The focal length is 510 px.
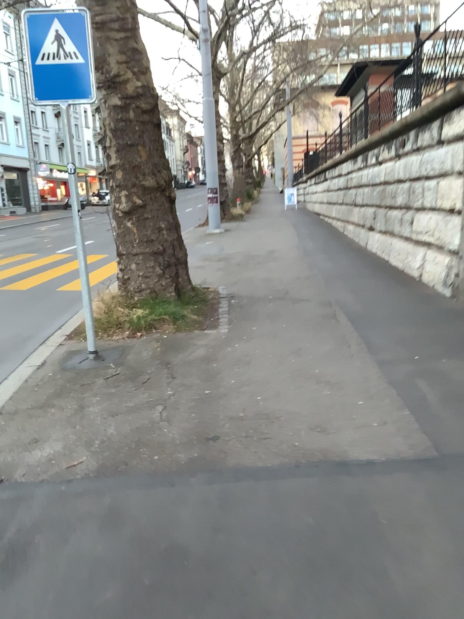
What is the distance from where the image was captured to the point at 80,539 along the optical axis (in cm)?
229

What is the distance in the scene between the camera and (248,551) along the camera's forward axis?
2121 millimetres

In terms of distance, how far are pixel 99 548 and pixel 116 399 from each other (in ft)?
5.52

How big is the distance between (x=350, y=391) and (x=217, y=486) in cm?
137

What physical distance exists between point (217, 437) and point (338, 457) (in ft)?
2.46

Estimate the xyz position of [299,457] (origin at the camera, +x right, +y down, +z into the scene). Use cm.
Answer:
(38, 85, 283)

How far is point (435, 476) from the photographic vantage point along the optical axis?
254 centimetres

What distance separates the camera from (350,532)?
2.18 metres

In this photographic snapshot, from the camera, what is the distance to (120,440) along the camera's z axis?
3203mm

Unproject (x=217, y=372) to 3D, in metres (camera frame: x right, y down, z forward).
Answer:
(-0.11, 0.57, 4.23)

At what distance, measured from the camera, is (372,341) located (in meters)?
4.59

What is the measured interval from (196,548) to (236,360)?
238 centimetres

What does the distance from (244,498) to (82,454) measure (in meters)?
1.11

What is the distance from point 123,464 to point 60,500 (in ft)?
1.35

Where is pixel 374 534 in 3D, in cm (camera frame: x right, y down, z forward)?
(60, 97, 216)

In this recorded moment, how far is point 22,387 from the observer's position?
13.9ft

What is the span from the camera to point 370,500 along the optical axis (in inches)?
93.8

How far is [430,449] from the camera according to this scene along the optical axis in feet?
9.09
